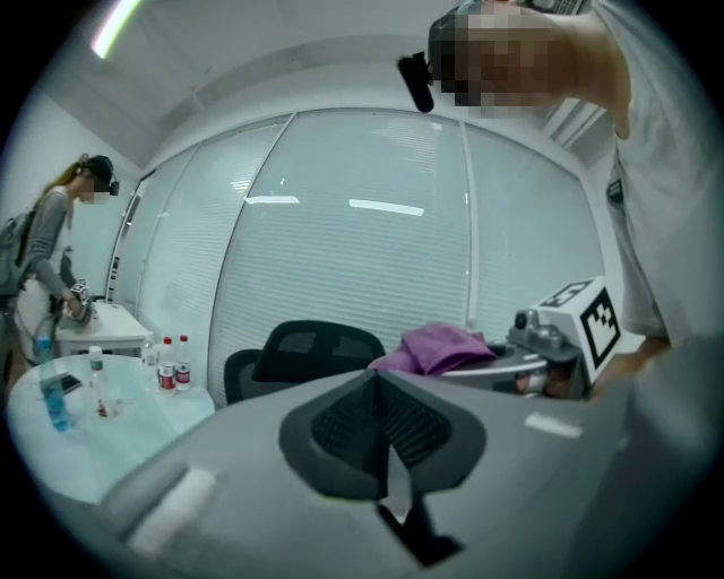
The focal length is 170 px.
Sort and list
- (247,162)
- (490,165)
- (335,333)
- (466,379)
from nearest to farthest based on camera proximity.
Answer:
(466,379) → (335,333) → (490,165) → (247,162)

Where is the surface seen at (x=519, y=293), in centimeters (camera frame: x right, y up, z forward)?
(65.9, -2.4, 58.8)

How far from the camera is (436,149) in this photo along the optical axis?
73.0cm

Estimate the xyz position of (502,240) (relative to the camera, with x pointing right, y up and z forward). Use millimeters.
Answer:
(610, 215, 631)

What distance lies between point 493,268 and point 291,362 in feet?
2.655

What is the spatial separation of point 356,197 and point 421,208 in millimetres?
288

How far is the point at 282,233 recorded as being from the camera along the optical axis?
0.698m

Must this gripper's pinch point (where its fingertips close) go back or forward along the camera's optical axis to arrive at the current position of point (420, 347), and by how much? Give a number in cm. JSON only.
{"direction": "forward", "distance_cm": 2.8}

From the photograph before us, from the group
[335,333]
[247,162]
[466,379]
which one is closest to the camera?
[466,379]

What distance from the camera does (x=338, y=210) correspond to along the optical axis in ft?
2.293

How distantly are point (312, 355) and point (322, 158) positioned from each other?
927 millimetres

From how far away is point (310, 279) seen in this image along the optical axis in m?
0.659

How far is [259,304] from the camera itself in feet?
2.152

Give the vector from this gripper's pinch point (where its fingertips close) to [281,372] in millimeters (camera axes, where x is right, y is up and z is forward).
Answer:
(-231, -168, 280)

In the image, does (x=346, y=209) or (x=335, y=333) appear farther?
(x=346, y=209)

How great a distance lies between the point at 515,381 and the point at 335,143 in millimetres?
1148

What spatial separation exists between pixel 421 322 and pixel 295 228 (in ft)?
2.149

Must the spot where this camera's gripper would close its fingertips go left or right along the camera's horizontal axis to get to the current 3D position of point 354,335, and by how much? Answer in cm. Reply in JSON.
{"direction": "left", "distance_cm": 4.3}

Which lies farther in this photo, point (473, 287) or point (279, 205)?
point (279, 205)

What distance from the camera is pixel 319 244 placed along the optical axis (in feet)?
2.230

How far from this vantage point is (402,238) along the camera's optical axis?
665 mm

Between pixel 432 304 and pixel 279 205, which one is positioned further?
pixel 279 205

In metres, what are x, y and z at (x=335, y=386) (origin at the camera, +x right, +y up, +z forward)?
(-0.017, -0.054, 0.085)

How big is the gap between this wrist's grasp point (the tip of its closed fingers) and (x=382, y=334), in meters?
0.521

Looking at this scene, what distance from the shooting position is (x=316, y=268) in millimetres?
665

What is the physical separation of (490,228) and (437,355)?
78.7 centimetres

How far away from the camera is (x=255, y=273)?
0.678 meters
